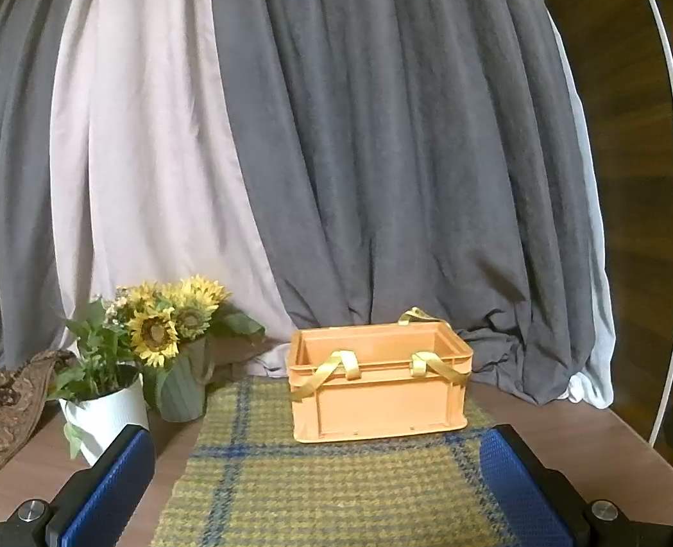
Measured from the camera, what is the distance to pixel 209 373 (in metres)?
0.708

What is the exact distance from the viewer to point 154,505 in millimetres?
434

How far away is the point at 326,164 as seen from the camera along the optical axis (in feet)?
2.413

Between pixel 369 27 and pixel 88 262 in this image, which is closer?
pixel 369 27

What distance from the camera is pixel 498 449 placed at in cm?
9.3

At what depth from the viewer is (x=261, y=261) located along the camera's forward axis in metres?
0.862

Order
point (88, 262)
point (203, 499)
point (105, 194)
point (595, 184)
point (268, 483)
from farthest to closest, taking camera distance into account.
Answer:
point (88, 262)
point (105, 194)
point (595, 184)
point (268, 483)
point (203, 499)

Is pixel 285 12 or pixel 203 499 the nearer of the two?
pixel 203 499

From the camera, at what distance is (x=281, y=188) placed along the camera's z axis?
29.45 inches

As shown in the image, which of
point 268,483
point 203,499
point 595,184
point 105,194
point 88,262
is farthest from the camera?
point 88,262

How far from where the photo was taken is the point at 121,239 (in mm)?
739

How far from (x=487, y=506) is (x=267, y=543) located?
0.281 m

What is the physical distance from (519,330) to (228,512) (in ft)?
2.171

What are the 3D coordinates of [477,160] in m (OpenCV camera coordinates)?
(0.257, -0.210, 0.673)

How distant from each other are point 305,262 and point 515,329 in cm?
46.5

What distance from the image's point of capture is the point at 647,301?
51.5 cm

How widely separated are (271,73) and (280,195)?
9.67 inches

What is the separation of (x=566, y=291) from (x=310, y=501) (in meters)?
0.554

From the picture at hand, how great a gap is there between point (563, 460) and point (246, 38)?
0.950 m

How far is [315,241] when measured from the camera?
2.505 ft

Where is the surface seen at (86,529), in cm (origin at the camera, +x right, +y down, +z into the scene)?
(-5.2, 5.3, 5.7)

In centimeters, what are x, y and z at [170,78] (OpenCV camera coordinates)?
(-33.9, -41.9, 70.4)
